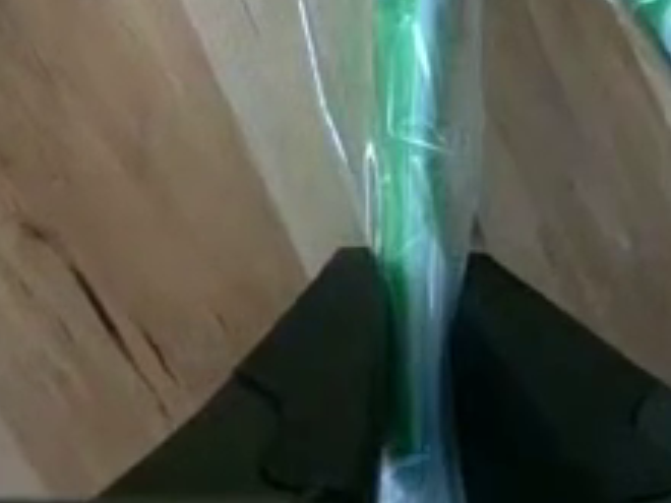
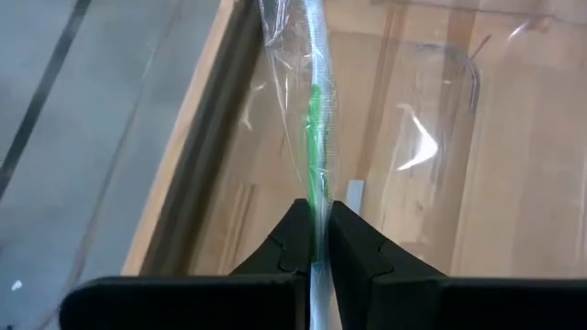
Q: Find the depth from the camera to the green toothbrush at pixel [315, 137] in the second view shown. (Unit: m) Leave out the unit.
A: 0.107
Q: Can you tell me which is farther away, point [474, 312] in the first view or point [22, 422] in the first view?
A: point [22, 422] in the first view
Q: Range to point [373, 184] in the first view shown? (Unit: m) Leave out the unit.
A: 0.108
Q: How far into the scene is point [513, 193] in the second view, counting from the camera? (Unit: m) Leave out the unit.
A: 0.173
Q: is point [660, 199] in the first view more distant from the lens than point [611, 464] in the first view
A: Yes.
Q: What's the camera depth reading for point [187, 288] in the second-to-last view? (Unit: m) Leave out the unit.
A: 0.110
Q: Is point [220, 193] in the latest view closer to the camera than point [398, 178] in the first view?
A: No.
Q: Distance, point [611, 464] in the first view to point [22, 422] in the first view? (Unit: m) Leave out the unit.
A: 0.070
